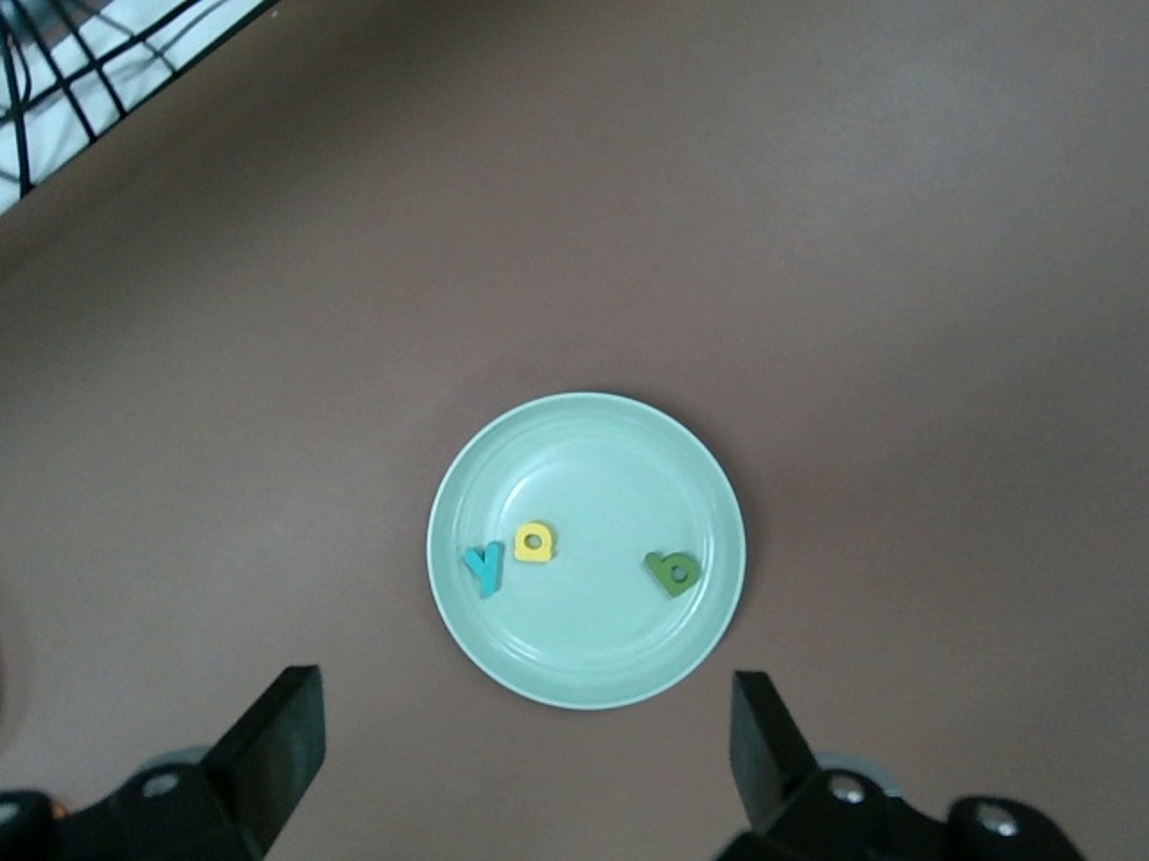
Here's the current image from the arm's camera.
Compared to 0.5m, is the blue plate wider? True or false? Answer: False
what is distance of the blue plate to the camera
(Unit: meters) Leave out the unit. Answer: 0.454
